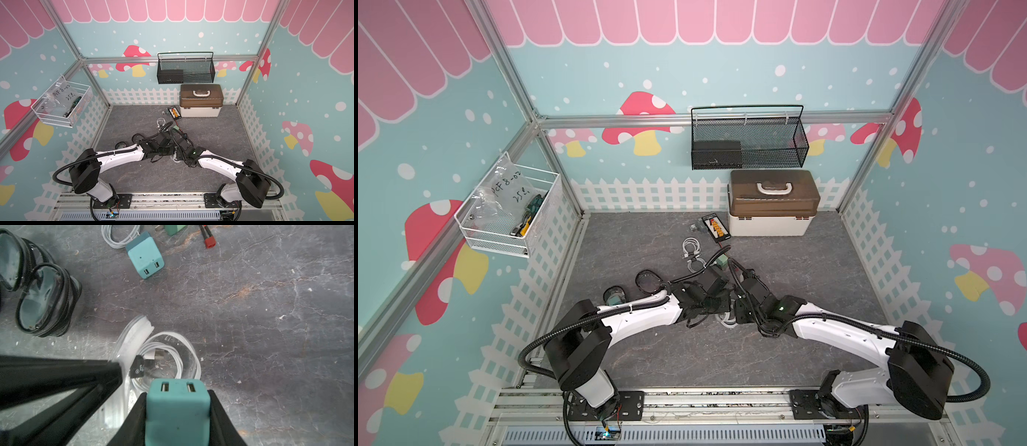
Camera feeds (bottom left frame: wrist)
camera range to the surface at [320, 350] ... 14.9 cm.
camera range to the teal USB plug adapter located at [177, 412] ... 7.5 cm.
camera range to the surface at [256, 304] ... 16.6 cm.
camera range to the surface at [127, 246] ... 17.9 cm.
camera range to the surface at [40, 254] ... 21.2 cm.
